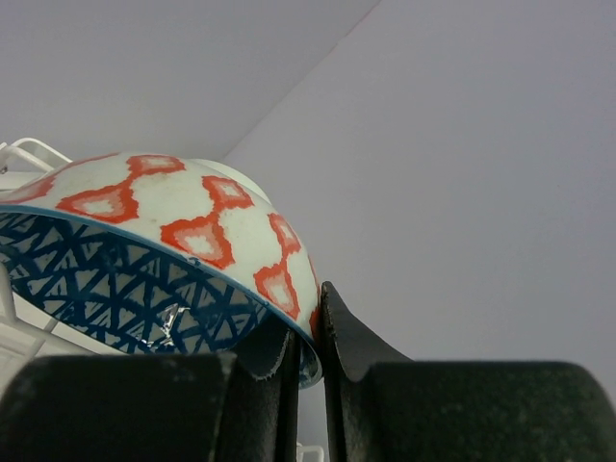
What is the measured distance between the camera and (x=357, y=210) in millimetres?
434

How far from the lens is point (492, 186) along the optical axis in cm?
34.8

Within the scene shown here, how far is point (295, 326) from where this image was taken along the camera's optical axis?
3.88 inches

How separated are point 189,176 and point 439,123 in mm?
326

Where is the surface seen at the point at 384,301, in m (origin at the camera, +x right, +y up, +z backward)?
(0.077, -0.072, -0.422)

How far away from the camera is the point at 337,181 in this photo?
1.470 feet

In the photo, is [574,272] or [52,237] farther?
[574,272]

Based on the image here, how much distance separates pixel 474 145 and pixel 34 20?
1.207ft

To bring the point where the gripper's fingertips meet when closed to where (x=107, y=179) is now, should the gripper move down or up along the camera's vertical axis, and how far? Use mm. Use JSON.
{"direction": "up", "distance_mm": 32}

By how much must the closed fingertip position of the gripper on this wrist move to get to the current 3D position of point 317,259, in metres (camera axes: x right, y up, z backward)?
(0.003, -0.010, -0.324)

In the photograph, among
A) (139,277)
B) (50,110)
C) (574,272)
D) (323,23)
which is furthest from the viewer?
(323,23)

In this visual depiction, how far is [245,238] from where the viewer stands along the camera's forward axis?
0.10m

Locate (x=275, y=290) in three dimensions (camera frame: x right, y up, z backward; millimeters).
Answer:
(-10, -14, -98)

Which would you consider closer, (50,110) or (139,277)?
(139,277)

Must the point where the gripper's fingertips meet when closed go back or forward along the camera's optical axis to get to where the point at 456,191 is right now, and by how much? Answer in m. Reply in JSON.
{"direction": "forward", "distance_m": 0.218}

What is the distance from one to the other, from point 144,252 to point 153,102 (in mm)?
295

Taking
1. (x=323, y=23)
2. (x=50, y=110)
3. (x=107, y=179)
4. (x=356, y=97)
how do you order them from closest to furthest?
1. (x=107, y=179)
2. (x=50, y=110)
3. (x=323, y=23)
4. (x=356, y=97)

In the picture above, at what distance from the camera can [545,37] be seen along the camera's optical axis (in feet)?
1.03

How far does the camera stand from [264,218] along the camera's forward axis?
11.0 centimetres

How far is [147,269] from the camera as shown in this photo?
16.4 cm

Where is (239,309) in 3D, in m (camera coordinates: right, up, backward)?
(-0.033, -0.031, -0.164)

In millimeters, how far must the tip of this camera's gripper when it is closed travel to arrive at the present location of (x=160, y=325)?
75

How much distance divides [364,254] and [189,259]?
14.16 inches

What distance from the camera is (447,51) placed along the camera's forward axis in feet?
1.18

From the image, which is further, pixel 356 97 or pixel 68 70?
pixel 356 97

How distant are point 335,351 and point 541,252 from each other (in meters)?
0.31

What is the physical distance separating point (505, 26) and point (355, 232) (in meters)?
0.24
